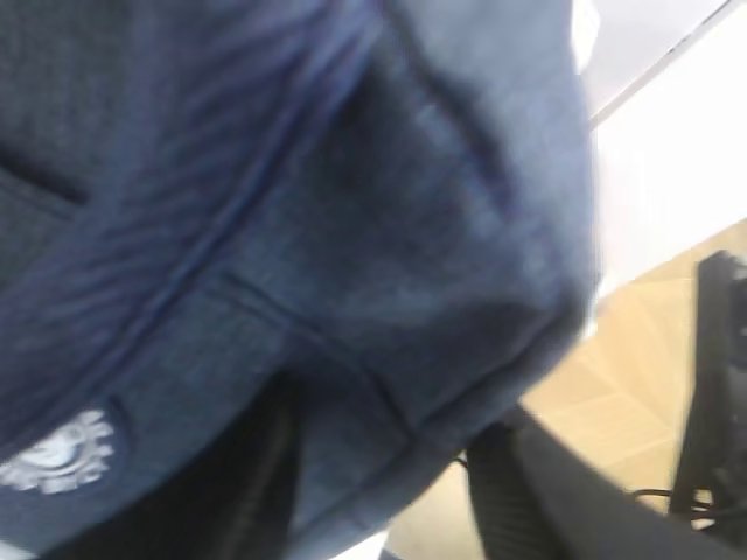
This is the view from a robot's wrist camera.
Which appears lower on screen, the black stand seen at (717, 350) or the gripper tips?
the gripper tips
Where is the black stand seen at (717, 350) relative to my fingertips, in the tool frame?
22.4cm right; 11.8cm down; 24.0cm forward
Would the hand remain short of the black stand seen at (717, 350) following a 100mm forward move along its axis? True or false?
true
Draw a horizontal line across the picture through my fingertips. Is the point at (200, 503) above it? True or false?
false
